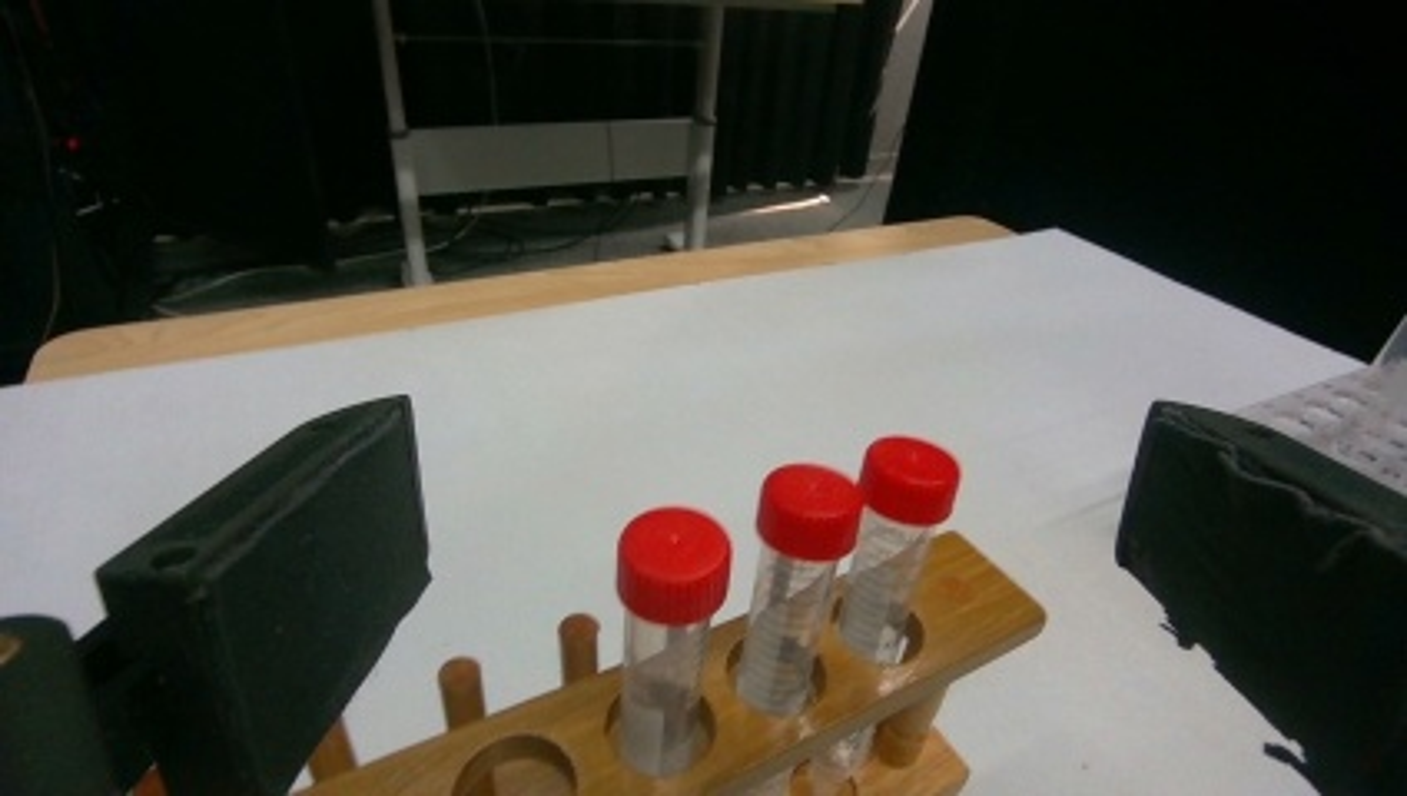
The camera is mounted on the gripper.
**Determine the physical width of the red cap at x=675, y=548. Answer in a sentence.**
The estimated width of the red cap at x=675, y=548 is 1.9 cm.

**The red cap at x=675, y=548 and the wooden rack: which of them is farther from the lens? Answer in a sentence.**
In terms of distance to the camera, between the red cap at x=675, y=548 and the wooden rack the larger belongs to the wooden rack.

